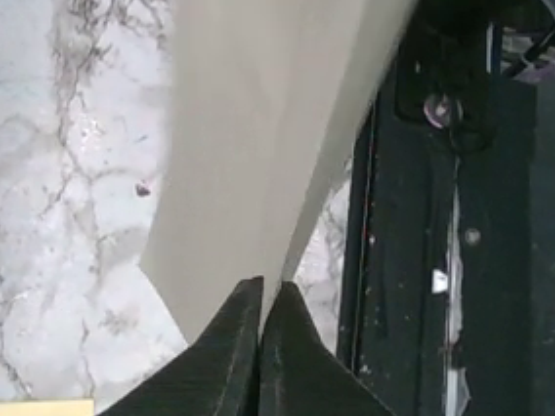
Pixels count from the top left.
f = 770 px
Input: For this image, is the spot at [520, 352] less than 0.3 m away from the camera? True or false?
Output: False.
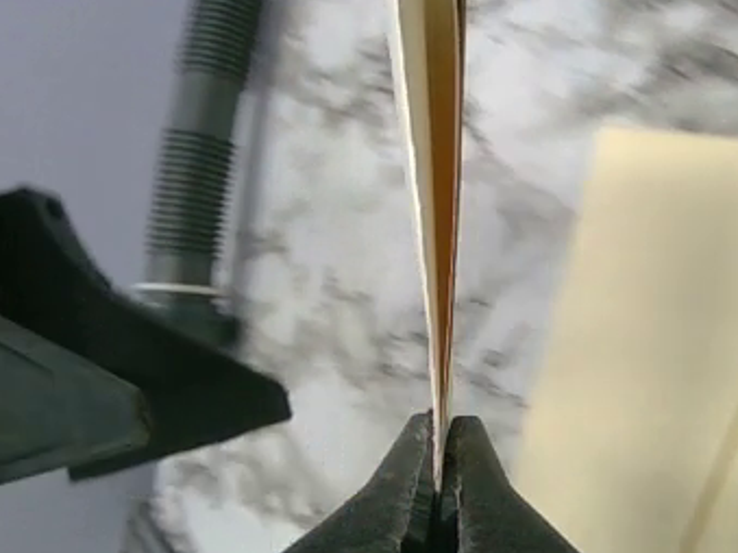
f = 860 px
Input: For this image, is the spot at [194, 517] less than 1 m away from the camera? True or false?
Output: True.
